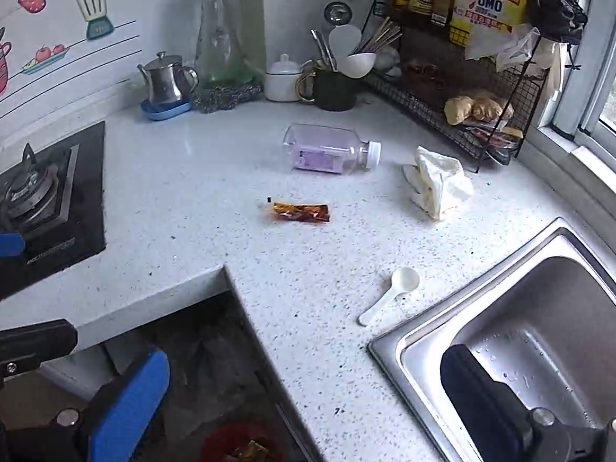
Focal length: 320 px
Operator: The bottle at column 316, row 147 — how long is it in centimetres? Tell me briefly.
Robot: around 12.9 cm
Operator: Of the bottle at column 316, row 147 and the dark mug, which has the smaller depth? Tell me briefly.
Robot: Pretty sure it's the bottle.
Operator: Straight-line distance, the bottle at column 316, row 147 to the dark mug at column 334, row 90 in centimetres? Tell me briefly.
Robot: ~19.6 cm
